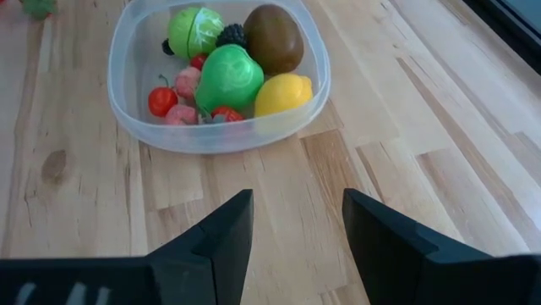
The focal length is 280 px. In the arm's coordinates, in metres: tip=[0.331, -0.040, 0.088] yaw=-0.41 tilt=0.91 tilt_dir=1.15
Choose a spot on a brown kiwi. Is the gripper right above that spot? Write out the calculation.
Brown kiwi: at (274, 37)
Where the gripper would land: (287, 253)
Offset right in the image ≈ -0.012 m
Offset up in the image ≈ 0.158 m
Image right, in the arm's axes = (cos(yaw), sin(yaw)) = (cos(-0.41), sin(-0.41)) = (0.917, -0.399)
Image up, in the arm's axes = (-sin(yaw), cos(yaw)) = (0.399, 0.917)
Move = offset right * image right + offset up * image up = -0.012 * (0.917, -0.399) + 0.158 * (0.399, 0.917) = (0.052, 0.150) m
New position = tip + move = (0.331, -0.040) + (0.052, 0.150) = (0.383, 0.110) m
Length of the move = sqrt(0.052^2 + 0.150^2) = 0.159 m
Lined up (within 0.02 m)? 0.159 >= 0.02, so no
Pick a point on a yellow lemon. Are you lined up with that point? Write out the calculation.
Yellow lemon: at (283, 91)
Where the gripper would land: (287, 253)
Offset right in the image ≈ -0.004 m
Offset up in the image ≈ 0.106 m
Image right, in the arm's axes = (cos(yaw), sin(yaw)) = (cos(-0.41), sin(-0.41)) = (0.917, -0.399)
Image up, in the arm's axes = (-sin(yaw), cos(yaw)) = (0.399, 0.917)
Move = offset right * image right + offset up * image up = -0.004 * (0.917, -0.399) + 0.106 * (0.399, 0.917) = (0.039, 0.099) m
New position = tip + move = (0.331, -0.040) + (0.039, 0.099) = (0.370, 0.059) m
Length of the move = sqrt(0.039^2 + 0.099^2) = 0.106 m
Lined up (within 0.02 m)? 0.106 >= 0.02, so no
